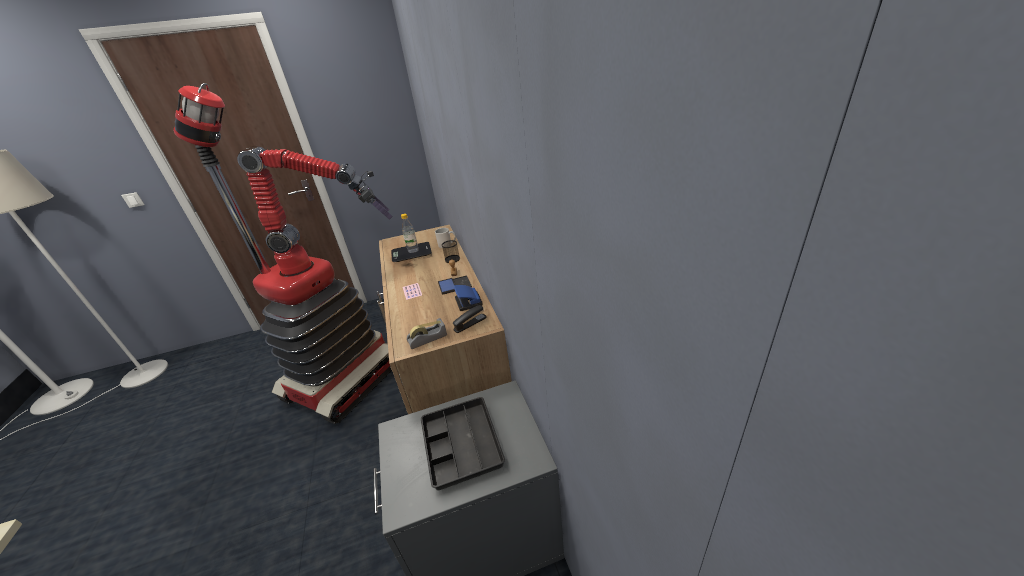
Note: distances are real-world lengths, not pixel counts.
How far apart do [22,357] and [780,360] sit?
4050mm

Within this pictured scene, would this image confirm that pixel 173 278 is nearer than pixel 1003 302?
No

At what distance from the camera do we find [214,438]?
7.504ft

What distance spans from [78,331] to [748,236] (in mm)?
4125

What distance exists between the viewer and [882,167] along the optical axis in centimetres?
22.1

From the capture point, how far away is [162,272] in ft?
9.162

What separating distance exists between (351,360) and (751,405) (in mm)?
2334

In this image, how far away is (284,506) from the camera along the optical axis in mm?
1887

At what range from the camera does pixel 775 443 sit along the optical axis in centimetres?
35.0

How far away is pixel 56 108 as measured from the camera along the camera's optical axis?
7.310ft

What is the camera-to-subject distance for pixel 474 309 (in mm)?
1599

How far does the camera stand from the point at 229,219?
2765mm

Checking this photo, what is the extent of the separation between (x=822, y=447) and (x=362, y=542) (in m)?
1.928

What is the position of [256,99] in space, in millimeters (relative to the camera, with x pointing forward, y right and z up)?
(2490, -1611, 1188)

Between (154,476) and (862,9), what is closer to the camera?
(862,9)

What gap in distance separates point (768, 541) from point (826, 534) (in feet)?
0.282

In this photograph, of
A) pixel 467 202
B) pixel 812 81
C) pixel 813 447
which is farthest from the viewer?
pixel 467 202

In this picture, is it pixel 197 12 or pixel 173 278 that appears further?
pixel 173 278

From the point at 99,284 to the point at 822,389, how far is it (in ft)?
12.789

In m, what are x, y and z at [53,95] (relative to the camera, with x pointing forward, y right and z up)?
(2.199, -2.553, 1.072)

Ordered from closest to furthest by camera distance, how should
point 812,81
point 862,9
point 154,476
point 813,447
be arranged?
point 862,9
point 812,81
point 813,447
point 154,476

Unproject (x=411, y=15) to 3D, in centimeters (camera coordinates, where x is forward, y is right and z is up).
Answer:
(181.2, -46.1, 125.0)

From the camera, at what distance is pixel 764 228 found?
0.998ft
